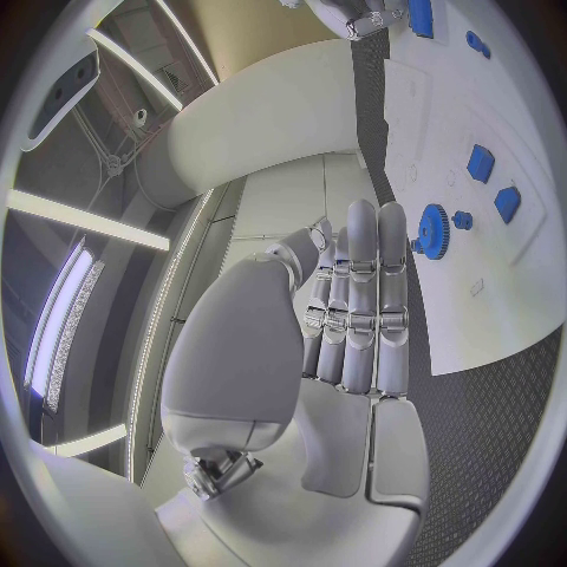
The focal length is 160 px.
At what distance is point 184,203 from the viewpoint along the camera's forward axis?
67.03 inches

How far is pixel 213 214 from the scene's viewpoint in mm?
2025

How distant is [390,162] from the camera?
0.927 ft

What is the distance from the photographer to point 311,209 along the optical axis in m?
1.261

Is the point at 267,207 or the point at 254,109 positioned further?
the point at 267,207

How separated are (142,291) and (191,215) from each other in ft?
2.977

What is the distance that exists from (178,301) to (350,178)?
2027 mm

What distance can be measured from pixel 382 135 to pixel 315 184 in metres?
1.117

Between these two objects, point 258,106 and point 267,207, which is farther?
point 267,207

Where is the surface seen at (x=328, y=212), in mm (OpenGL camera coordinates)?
(335, 464, -1202)

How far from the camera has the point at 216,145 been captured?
42.76 inches

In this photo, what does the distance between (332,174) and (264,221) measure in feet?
2.353

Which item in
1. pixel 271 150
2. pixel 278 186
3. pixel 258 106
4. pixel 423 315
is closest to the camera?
pixel 423 315

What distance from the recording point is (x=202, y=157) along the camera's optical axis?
116.3 cm

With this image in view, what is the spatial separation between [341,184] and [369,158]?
914 millimetres

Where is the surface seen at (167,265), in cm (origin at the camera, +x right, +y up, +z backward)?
(-123.3, 16.5, -139.0)

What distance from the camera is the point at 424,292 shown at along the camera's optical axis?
21.2cm

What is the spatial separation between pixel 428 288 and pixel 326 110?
1161 mm

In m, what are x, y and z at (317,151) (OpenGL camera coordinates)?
(0.245, 0.860, -1.117)

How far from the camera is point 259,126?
97.4 centimetres

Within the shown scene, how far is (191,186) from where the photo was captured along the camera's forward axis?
4.624 ft

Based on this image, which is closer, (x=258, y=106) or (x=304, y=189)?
(x=258, y=106)

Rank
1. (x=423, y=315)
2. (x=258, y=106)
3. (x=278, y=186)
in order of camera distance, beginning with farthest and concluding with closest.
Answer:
(x=278, y=186) → (x=258, y=106) → (x=423, y=315)
